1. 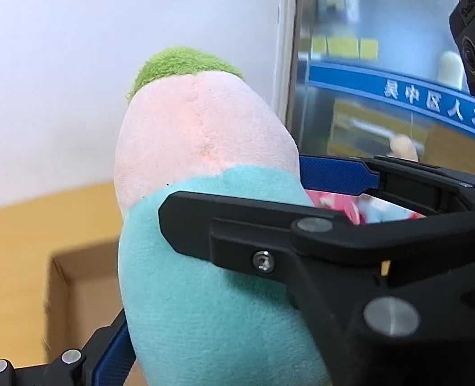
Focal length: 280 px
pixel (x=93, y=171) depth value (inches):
34
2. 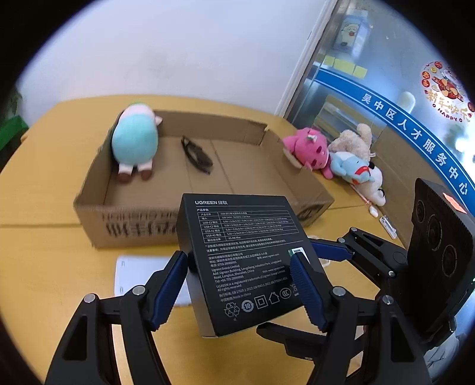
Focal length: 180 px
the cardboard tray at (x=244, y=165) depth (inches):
19
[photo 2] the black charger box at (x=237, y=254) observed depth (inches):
5
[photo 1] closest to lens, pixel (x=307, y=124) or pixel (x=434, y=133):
pixel (x=434, y=133)
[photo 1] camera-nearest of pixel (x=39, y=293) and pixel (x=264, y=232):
pixel (x=264, y=232)
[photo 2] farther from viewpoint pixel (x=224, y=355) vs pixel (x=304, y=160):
pixel (x=304, y=160)
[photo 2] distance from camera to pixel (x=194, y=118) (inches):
18
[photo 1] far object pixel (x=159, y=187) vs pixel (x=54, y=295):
pixel (x=54, y=295)
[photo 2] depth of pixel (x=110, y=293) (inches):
7
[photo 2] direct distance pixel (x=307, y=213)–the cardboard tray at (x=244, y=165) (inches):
9
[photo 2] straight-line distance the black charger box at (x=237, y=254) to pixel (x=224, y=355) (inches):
7
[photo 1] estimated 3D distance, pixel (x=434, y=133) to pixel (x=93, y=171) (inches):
43
